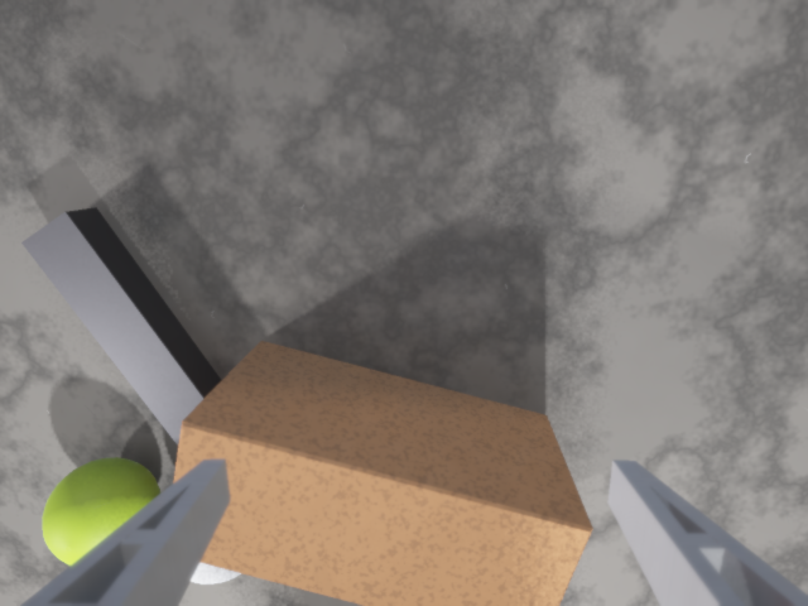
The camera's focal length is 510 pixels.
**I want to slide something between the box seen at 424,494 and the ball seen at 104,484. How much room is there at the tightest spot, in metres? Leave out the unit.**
0.034

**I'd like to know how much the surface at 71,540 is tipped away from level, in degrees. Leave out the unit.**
9

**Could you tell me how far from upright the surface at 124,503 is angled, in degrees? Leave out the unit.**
24

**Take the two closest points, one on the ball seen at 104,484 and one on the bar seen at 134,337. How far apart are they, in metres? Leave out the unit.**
0.021

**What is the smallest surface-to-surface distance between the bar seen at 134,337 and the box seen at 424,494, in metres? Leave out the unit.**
0.005

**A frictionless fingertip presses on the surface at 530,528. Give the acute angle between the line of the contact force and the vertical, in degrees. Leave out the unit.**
0

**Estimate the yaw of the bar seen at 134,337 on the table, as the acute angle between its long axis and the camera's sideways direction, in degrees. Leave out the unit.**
59

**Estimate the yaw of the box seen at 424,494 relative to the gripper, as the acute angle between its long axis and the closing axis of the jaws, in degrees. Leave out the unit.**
15

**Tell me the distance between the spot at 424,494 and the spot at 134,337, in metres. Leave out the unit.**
0.117

